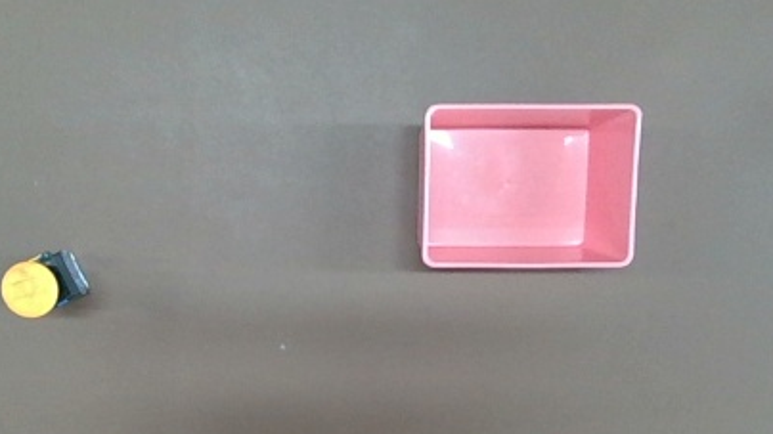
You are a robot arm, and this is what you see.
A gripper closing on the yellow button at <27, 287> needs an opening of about 4 cm.
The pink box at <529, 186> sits 57 cm from the camera.
